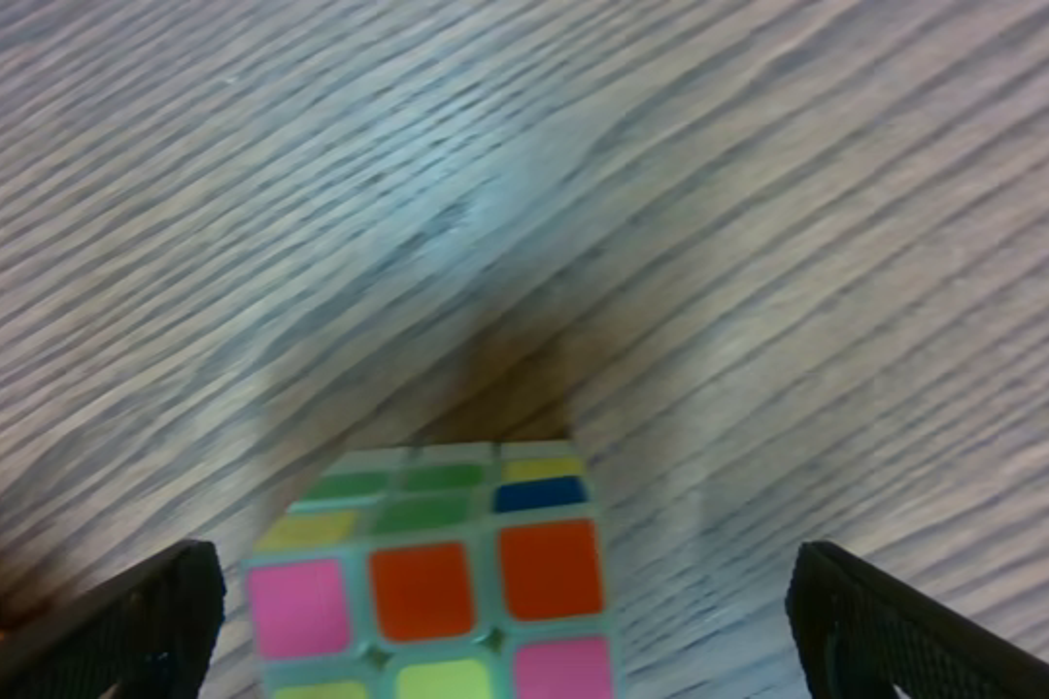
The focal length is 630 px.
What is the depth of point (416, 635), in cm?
9.4
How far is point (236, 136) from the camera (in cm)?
14.3
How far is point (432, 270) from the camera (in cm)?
14.6
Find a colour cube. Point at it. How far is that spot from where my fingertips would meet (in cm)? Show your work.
Where the fingertips would meet: at (494, 578), depth ≈ 9.5 cm
Colour cube: at (426, 571), depth ≈ 9.4 cm
Forward = object depth - fingertip depth = 9.4 - 9.5 = -0.1 cm
Right of the fingertips ≈ -1.0 cm
Down from the fingertips ≈ -0.1 cm
Total distance = √(forward² + right² + down²) = √((-0.1)² + (-1.0)² + (-0.1)²) = 1.0 cm
